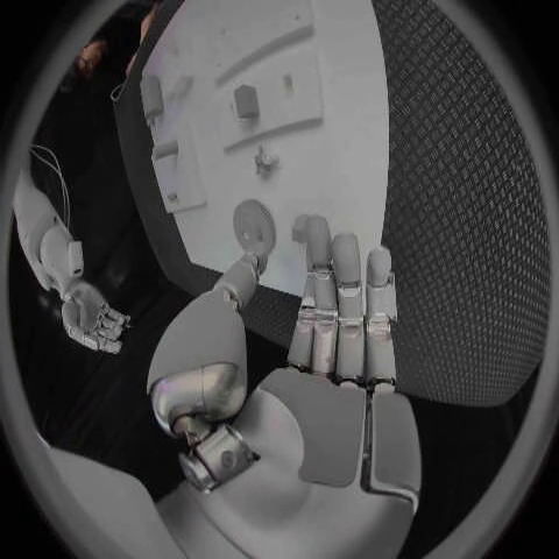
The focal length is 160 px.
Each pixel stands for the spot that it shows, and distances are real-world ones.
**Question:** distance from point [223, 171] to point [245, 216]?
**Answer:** About 2.4 inches apart.

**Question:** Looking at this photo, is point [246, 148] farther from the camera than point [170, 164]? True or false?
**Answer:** False

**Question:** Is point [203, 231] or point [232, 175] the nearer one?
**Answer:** Point [232, 175].

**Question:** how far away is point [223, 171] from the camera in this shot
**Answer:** That's 7.0 inches.

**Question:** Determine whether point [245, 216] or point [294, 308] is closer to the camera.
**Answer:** Point [245, 216], I think.

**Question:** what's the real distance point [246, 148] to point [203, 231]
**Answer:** 6.3 inches

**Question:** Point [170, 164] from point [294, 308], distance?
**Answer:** I get 11.1 inches.

